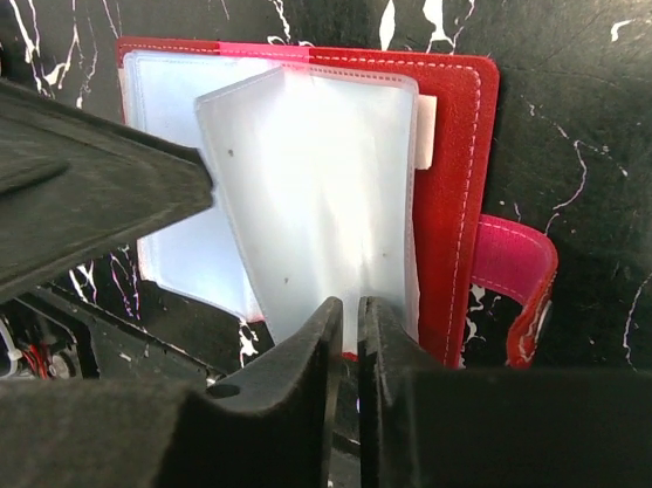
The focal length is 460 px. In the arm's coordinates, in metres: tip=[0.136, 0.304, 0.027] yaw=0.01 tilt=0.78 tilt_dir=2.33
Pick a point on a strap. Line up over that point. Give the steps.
Strap: pixel (516, 261)
Spot straight below the gripper: (358, 300)
Error right in the image ~ 0.048 m
Error up in the image ~ 0.023 m
Image right, in the arm's axes = (cos(yaw), sin(yaw)) = (cos(0.01), sin(0.01)) = (1.000, 0.010)
Image up, in the arm's axes = (-sin(yaw), cos(yaw)) = (-0.010, 1.000)
Move = error right * image right + error up * image up = 0.048 * (1.000, 0.010) + 0.023 * (-0.010, 1.000) = (0.048, 0.023) m
Target = tip + move = (0.136, 0.304) + (0.048, 0.023) = (0.184, 0.327) m
Distance to move = sqrt(0.048**2 + 0.023**2) = 0.053 m
Lined up before moving (within 0.02 m)? 0.053 >= 0.02, so no
